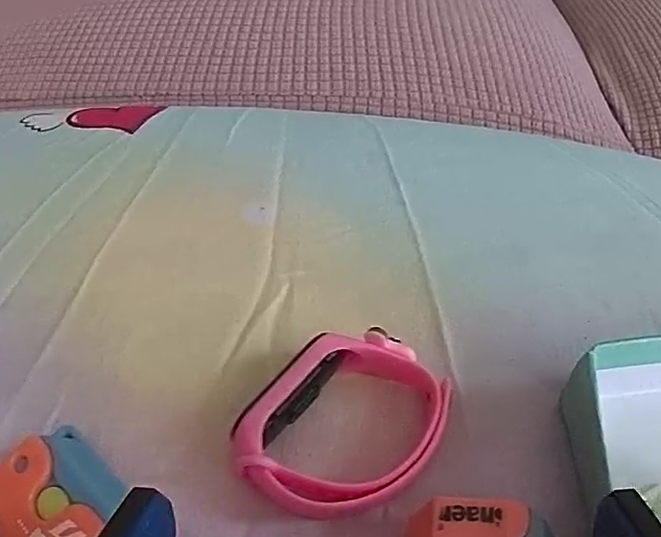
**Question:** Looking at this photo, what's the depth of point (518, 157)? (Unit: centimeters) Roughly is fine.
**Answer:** approximately 27 cm

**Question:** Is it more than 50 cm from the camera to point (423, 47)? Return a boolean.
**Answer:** false

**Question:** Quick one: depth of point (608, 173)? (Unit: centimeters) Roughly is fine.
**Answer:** approximately 26 cm

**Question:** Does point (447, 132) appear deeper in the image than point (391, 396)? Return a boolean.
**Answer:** true

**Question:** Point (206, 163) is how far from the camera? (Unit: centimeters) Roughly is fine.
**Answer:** approximately 26 cm

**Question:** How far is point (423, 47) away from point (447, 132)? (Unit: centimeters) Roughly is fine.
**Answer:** approximately 10 cm

